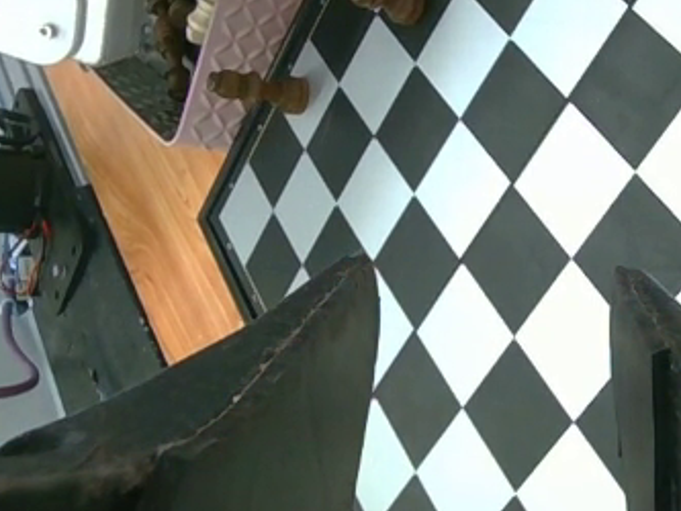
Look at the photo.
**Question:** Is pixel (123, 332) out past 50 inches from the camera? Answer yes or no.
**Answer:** No

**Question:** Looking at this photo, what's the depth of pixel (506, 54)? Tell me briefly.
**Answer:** Roughly 11.5 inches from the viewpoint.

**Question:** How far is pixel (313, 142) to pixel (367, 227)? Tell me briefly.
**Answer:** Looks like 2.2 inches.

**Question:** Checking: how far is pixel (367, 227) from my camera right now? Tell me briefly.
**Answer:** Somewhere near 14.0 inches.

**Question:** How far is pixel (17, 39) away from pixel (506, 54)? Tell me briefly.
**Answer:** The distance is about 7.3 inches.

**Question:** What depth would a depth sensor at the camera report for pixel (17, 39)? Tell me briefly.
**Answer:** Somewhere near 13.9 inches.

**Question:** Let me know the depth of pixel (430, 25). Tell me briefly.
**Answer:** It's 12.8 inches away.

